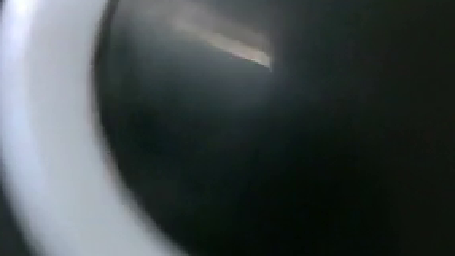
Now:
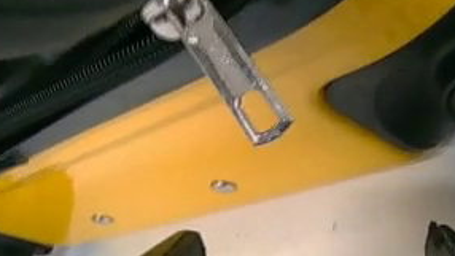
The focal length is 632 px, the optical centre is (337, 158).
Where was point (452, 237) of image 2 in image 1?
on the gripper
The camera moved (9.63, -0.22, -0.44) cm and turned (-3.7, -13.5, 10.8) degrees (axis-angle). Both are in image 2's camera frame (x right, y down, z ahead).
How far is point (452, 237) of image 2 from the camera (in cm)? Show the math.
Same point in image 1: it moves with the camera, so can't triangulate
Estimated depth ≈ 13.4 cm
